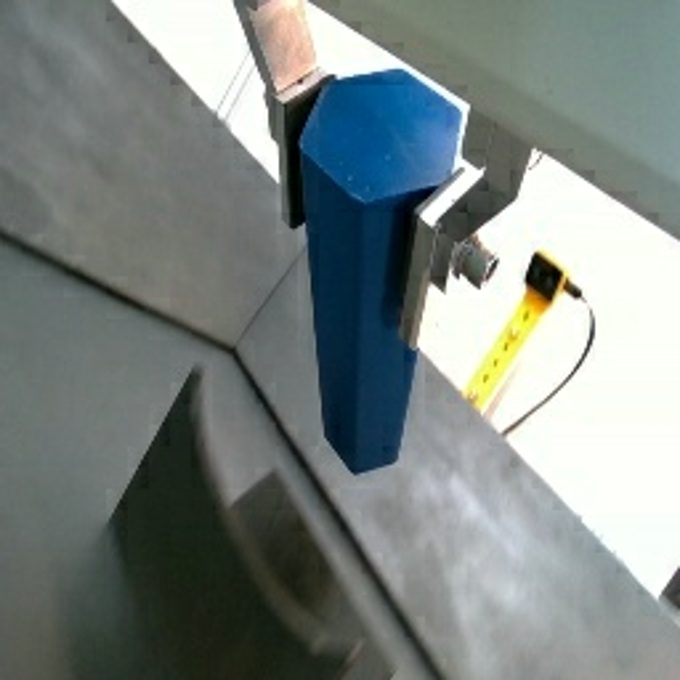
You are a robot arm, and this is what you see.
Which object, pixel (19, 293) or pixel (309, 604), has more distance to the camera?
1: pixel (19, 293) 2: pixel (309, 604)
Answer: 1
Checking: how far is pixel (176, 51) from pixel (567, 646)?
1: 1.061 meters 2: 0.585 meters
Answer: 1
Can you measure pixel (309, 604) to pixel (19, 293)?
1: 0.248 meters 2: 0.415 meters
Answer: 1
Depth of pixel (628, 612) from the viewer?
1: 0.180 meters 2: 0.360 meters 3: 0.090 meters 4: 0.720 meters
Answer: 2
Which one's further back, pixel (49, 322) or pixel (614, 367)?
1: pixel (49, 322) 2: pixel (614, 367)
Answer: 2
In this image, is pixel (176, 51) over 0.5 meters away from the camera?
1: Yes 2: No
Answer: 1
distance camera pixel (567, 646)
1: 0.339 meters 2: 0.549 meters
Answer: 1
What's the 3D distance pixel (49, 322) to pixel (628, 612)?
1: 0.497 meters 2: 1.931 meters 3: 0.979 meters 4: 0.252 meters
Answer: 1
